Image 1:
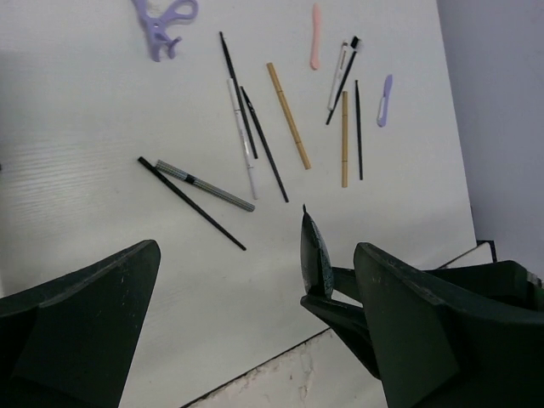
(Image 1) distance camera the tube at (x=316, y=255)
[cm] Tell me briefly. Approximately 20.7cm.
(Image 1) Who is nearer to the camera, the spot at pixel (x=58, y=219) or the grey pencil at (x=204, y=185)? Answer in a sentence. That's the spot at pixel (x=58, y=219).
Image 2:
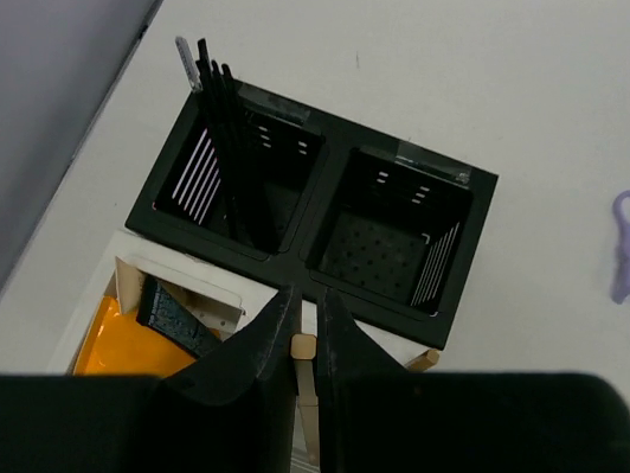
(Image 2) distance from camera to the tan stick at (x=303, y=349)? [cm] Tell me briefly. Close to 11.0cm.
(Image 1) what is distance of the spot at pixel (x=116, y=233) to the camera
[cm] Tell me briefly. Close to 33.1cm.
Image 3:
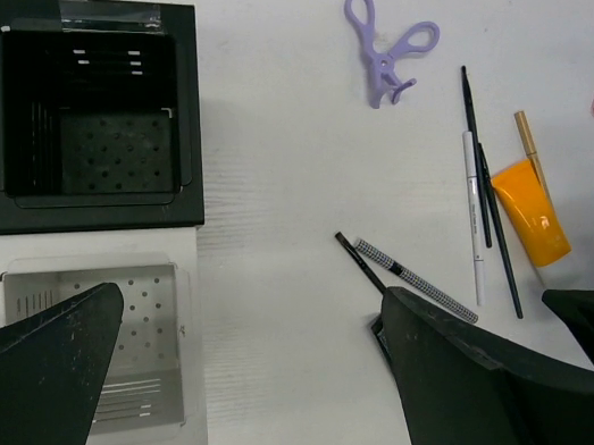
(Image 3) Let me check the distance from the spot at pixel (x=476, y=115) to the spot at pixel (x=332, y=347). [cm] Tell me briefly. Roughly 24.0cm in a straight line.
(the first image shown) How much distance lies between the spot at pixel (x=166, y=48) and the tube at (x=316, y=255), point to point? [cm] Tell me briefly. Just about 30.1cm.
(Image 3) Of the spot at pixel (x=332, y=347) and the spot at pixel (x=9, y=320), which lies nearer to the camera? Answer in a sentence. The spot at pixel (x=9, y=320) is closer.
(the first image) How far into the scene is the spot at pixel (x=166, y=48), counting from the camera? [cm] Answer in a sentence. It's 36.9cm away.
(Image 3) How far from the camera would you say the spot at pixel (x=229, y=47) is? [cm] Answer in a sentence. It's 34.6cm away.
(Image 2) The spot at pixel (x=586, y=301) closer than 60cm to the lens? Yes
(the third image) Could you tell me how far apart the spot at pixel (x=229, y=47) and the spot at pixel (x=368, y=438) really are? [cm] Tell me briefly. Around 33.1cm, point to point.
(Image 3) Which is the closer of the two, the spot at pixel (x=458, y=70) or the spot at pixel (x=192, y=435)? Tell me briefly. The spot at pixel (x=192, y=435), by the look of it.
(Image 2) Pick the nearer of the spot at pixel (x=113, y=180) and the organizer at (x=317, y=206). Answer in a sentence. The nearer one is the organizer at (x=317, y=206).
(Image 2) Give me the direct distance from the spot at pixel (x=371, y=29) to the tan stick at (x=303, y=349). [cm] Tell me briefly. About 39.3cm.
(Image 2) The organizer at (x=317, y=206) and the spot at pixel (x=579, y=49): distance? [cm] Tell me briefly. About 33.9cm.
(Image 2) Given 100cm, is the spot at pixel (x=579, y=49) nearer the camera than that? Yes
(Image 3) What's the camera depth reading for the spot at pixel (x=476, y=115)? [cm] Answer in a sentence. The depth is 40.6cm.
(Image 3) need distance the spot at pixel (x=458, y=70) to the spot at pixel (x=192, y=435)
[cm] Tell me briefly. About 36.3cm, straight-line.
